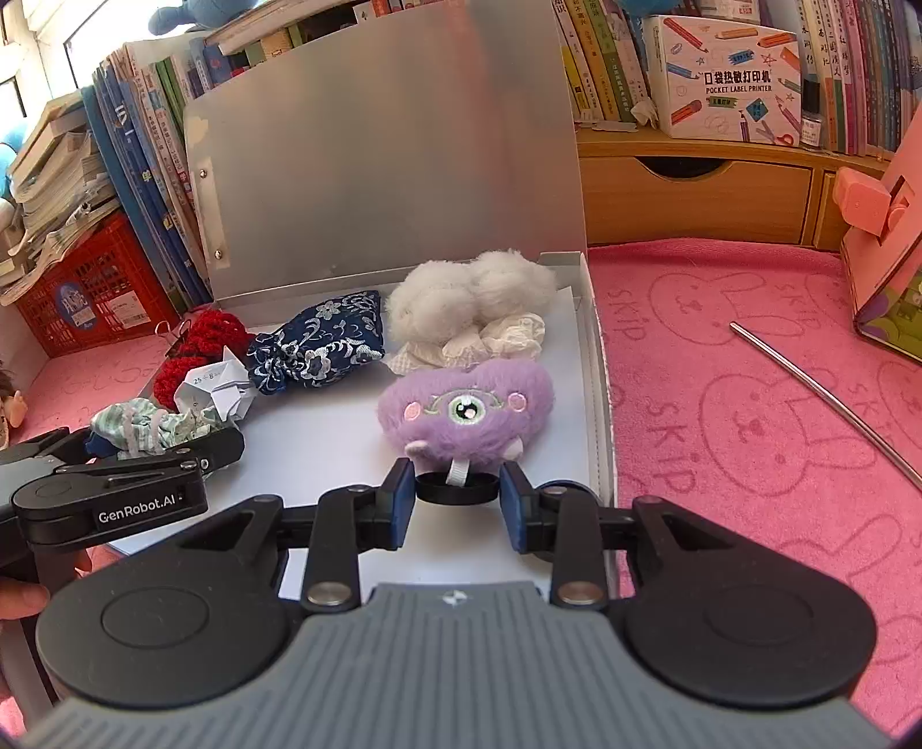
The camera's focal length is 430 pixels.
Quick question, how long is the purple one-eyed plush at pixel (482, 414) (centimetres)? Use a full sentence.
A ruler laid along the purple one-eyed plush at pixel (482, 414) would read about 7.6 centimetres.
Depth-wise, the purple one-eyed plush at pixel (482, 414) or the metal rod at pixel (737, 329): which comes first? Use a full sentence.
Of the purple one-eyed plush at pixel (482, 414) and the metal rod at pixel (737, 329), the shallower in depth is the purple one-eyed plush.
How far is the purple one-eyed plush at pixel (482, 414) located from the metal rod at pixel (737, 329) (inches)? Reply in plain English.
Straight-line distance, the purple one-eyed plush at pixel (482, 414) to the metal rod at pixel (737, 329): 6.8 inches.
